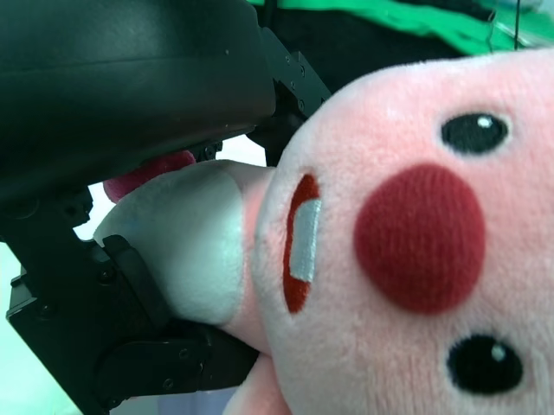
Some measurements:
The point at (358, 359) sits 5.9 centimeters from the camera.
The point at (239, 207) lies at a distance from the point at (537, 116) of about 6.2 centimeters.
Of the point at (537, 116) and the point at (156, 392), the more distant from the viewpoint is the point at (156, 392).
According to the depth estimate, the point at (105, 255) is 7.9 centimeters from the camera.
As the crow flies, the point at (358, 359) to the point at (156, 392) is 5.8 centimeters.
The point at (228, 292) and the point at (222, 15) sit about 6.3 centimeters from each other.
